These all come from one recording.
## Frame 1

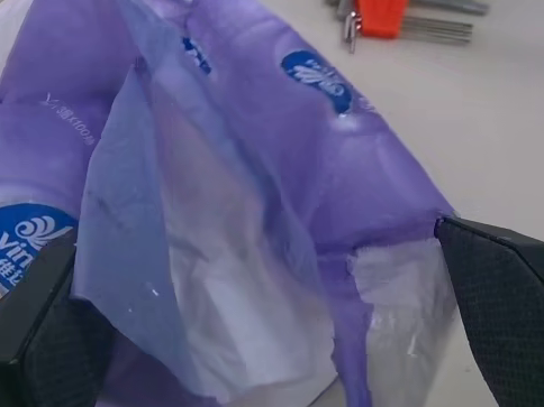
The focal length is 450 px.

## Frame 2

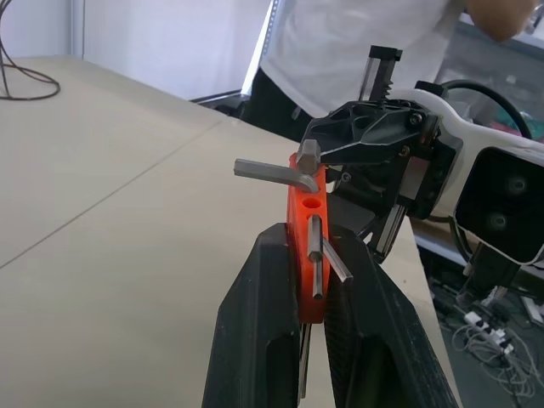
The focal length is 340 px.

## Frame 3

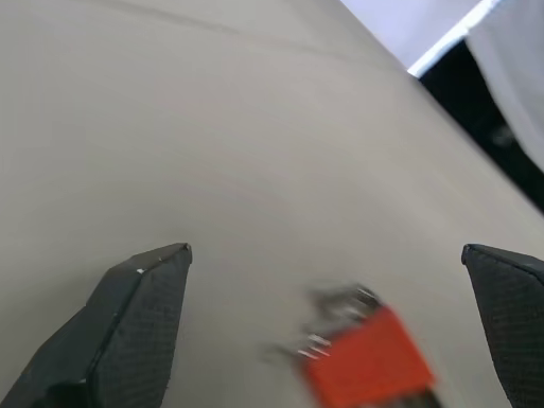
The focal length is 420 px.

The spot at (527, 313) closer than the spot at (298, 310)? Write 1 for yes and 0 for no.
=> 1
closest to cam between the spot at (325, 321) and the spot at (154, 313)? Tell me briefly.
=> The spot at (154, 313) is in front.
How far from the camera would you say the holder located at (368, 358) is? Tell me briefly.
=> Roughly 0.116 m from the viewpoint.
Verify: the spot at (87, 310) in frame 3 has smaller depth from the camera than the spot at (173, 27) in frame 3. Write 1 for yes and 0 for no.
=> 1
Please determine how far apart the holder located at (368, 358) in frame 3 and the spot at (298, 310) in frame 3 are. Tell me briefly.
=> Around 0.026 m, point to point.
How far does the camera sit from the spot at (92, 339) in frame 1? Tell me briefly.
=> I'd estimate 0.071 m.
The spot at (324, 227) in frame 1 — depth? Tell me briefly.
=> Depth: 0.106 m.
